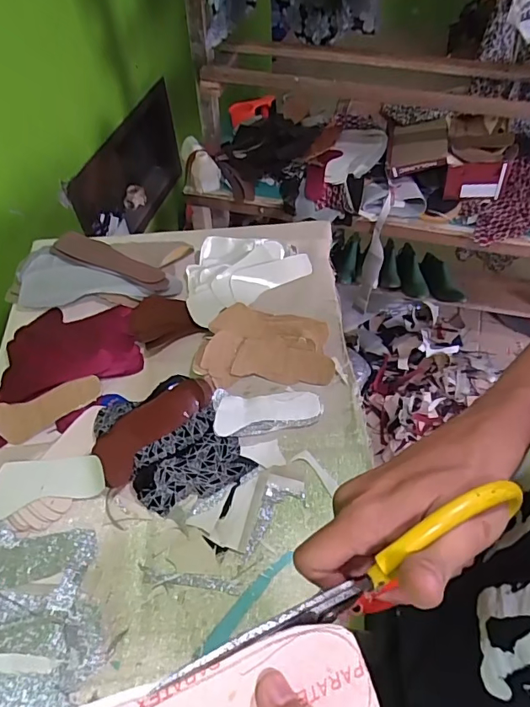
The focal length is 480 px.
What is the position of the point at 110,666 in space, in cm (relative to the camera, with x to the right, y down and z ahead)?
(-18.1, 36.7, 56.6)

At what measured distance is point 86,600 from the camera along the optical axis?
1.977 feet

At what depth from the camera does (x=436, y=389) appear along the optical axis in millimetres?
1631

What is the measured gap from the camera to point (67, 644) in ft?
1.856

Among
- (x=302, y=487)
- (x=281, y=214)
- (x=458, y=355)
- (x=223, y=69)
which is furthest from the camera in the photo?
(x=458, y=355)

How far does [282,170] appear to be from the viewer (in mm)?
1236

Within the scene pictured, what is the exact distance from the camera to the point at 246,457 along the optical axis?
2.348ft

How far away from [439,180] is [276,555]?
1058 mm

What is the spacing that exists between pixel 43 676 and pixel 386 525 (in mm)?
512

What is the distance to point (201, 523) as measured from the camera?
0.657 m

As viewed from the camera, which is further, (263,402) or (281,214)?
(281,214)

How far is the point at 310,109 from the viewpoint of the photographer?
1.350 meters

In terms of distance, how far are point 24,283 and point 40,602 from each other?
55.1 centimetres

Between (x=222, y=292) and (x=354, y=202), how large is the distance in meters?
0.491

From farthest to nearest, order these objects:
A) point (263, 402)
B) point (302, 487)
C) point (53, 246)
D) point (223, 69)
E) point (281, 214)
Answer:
point (281, 214) → point (223, 69) → point (53, 246) → point (263, 402) → point (302, 487)

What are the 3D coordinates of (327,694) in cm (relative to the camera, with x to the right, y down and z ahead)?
(2.8, 15.1, 21.2)

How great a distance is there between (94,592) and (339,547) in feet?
1.578

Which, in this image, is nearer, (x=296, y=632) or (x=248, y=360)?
(x=296, y=632)

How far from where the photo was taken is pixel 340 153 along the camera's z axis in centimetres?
120.6

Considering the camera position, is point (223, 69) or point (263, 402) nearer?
point (263, 402)

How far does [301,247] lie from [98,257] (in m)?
0.405

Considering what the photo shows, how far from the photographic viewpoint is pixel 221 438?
2.356 ft

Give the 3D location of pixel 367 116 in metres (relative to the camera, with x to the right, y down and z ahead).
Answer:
(0.281, -0.647, 1.294)
